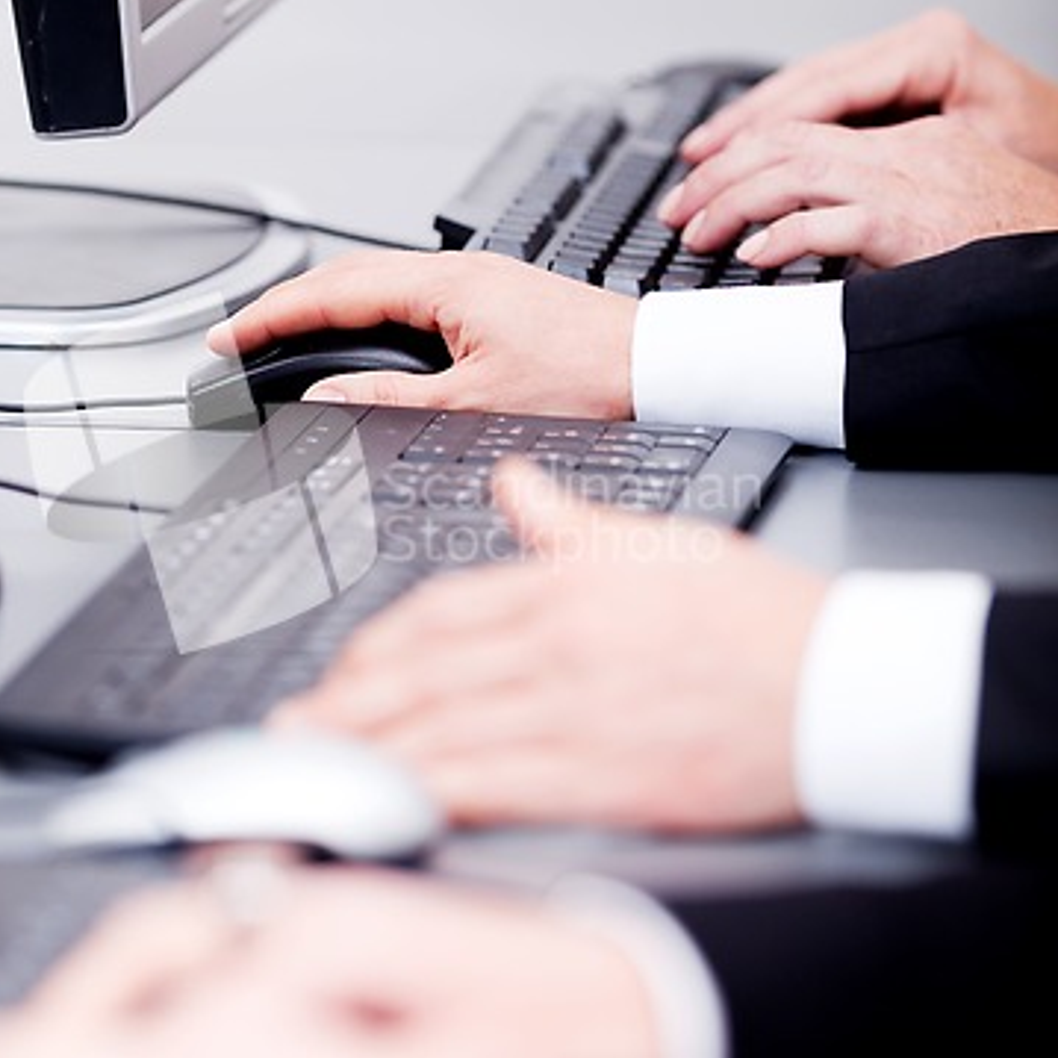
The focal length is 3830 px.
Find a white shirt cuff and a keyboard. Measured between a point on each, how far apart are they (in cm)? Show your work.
White shirt cuff: pixel (894, 702), depth ≈ 111.8 cm
Keyboard: pixel (325, 558), depth ≈ 123.9 cm
Offset across the image ≈ 17.3 cm
Depth offset = 123.9 − 111.8 = 12.1 cm
Distance = √(offset across the image² + depth offset²) = √(17.3² + 12.1²) = 21.1 cm
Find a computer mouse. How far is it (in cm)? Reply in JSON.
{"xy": [257, 797], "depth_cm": 104.2}
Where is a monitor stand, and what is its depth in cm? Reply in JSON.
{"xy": [54, 272], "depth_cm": 166.6}
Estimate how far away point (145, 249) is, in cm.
170.7
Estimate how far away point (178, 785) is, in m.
1.050
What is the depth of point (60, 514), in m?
1.355
